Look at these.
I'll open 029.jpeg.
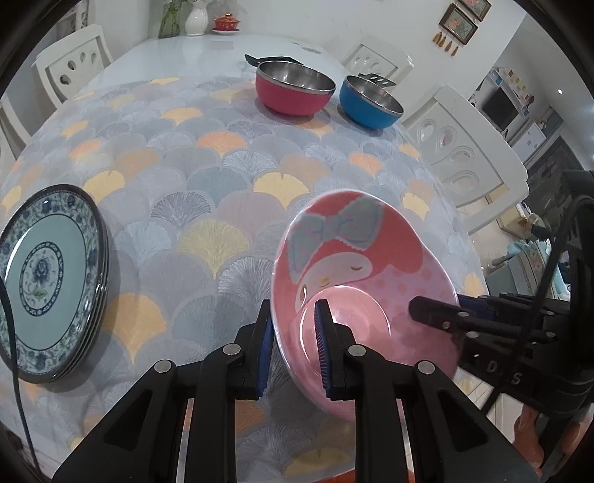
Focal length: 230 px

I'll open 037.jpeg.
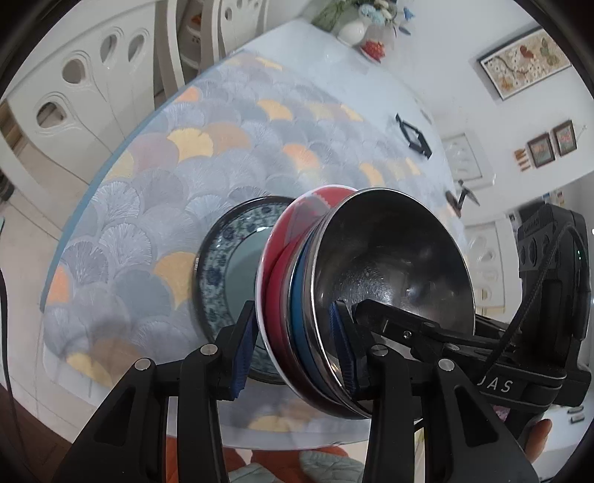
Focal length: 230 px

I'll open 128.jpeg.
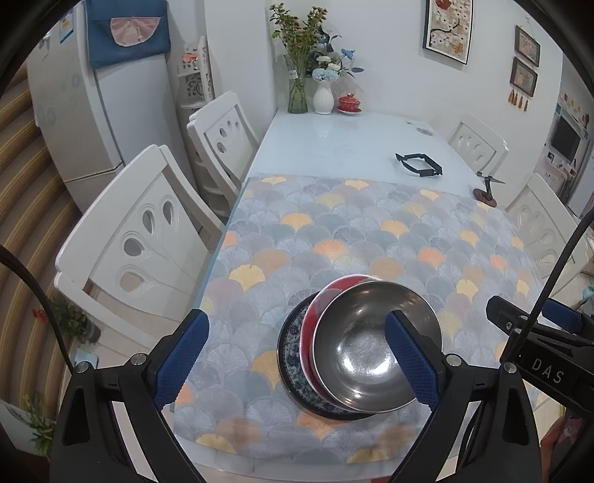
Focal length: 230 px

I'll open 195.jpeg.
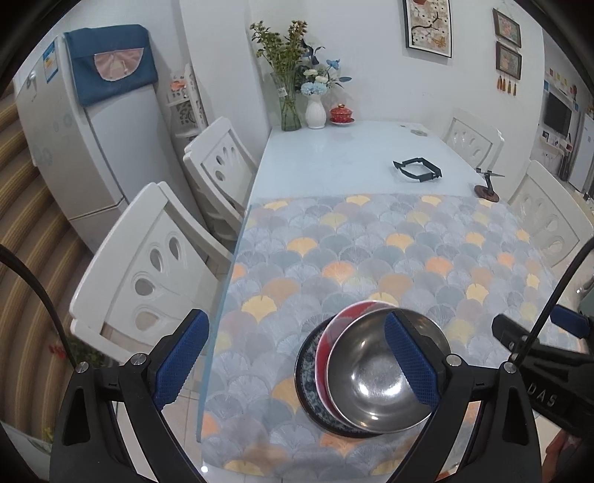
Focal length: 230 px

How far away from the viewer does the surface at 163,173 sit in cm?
Around 95.4 cm

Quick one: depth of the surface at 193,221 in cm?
Around 49.5 cm

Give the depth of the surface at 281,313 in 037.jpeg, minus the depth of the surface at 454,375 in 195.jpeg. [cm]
4.1 cm

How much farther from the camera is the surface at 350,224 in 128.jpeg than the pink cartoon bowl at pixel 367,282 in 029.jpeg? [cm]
23.1 cm

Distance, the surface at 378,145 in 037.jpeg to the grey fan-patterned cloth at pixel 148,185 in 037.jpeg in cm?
Around 39.8 cm

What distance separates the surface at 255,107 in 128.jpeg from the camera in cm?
Around 80.4 cm

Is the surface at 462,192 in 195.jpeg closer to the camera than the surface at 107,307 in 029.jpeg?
No

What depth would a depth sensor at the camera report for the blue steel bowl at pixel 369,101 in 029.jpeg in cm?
Around 28.2 cm

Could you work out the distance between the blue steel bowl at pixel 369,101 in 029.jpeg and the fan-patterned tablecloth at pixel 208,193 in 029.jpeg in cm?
Around 27.5 cm

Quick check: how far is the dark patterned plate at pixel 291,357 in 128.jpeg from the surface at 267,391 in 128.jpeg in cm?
Around 5.6 cm

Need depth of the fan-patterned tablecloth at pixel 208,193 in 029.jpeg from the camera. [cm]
Around 19.3 cm

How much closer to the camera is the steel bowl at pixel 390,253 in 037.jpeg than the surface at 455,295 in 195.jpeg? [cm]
16.3 cm

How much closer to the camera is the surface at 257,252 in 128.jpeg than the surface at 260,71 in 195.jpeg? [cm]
37.6 cm

